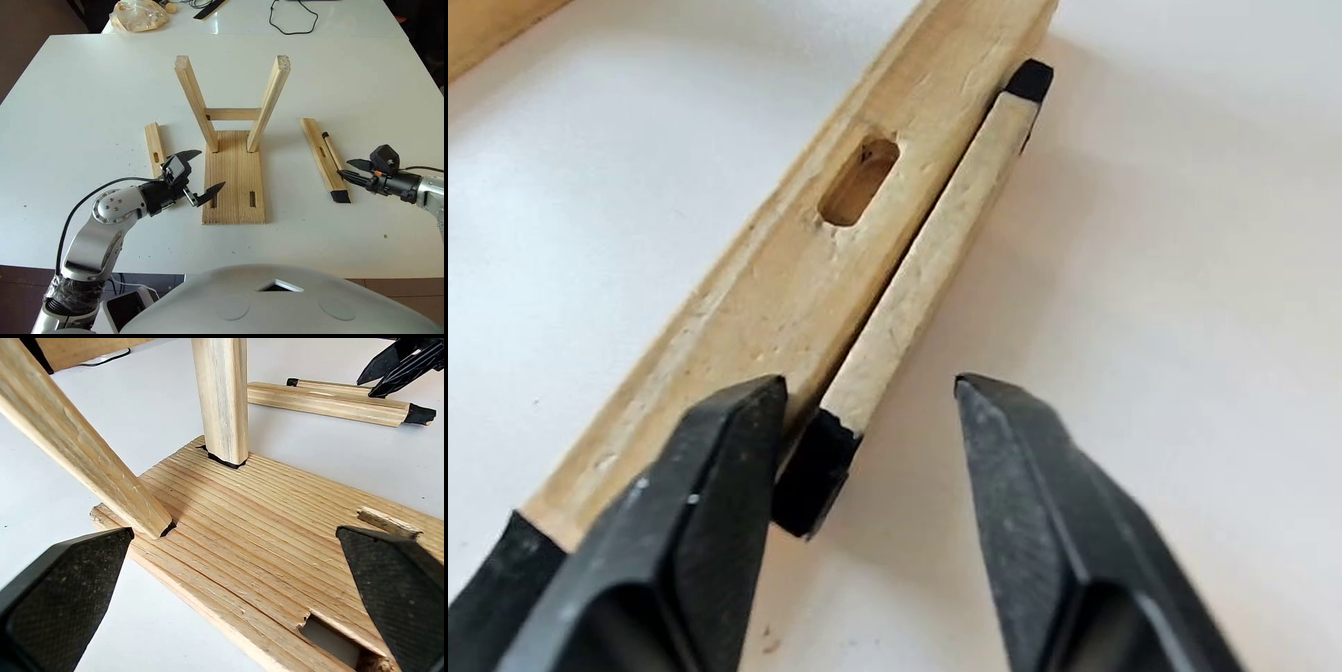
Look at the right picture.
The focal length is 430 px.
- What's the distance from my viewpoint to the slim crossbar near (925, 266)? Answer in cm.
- Roughly 10.5 centimeters.
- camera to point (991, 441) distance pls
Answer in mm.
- 76 millimeters or so.
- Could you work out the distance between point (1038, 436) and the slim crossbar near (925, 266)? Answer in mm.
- Around 51 millimeters.
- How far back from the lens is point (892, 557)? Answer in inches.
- Point (892, 557) sits about 3.8 inches away.
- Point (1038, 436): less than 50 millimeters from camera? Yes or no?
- no
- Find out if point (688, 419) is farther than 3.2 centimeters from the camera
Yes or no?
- yes
